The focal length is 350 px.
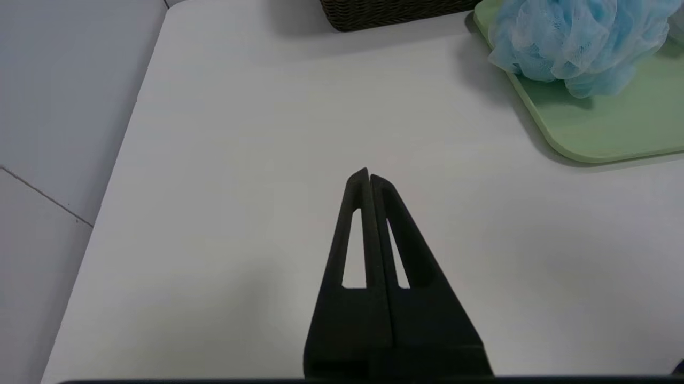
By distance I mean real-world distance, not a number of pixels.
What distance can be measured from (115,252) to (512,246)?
0.333 m

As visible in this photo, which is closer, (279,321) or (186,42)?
(279,321)

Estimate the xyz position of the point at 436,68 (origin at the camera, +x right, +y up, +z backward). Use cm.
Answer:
(10.7, 14.2, -38.5)

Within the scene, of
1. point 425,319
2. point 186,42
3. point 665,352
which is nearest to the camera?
point 425,319

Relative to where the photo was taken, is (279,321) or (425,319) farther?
(279,321)

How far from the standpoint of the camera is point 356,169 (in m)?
0.320

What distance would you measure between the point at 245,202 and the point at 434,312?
27.3cm

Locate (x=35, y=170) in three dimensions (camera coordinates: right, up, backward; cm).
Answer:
(-25.2, 1.9, -28.1)

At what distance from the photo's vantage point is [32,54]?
294mm

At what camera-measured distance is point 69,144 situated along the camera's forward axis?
0.319 m

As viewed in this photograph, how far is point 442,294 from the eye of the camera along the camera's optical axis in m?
0.068

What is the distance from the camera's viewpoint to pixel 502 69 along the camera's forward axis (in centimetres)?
34.0

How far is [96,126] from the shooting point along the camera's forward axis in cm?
35.9

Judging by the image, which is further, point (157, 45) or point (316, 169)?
point (157, 45)

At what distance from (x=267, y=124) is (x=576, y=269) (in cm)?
30.5

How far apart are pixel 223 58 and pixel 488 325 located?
42.4cm

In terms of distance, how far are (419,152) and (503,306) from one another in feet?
0.491

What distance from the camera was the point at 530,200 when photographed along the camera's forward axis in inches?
11.09

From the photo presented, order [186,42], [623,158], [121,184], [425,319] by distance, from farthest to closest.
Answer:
[186,42], [121,184], [623,158], [425,319]

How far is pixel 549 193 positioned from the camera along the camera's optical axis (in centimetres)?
28.3

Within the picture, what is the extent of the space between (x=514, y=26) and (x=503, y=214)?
173mm

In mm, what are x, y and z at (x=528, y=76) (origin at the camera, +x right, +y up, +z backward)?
(182, 116, -333)

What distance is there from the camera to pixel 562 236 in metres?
0.261
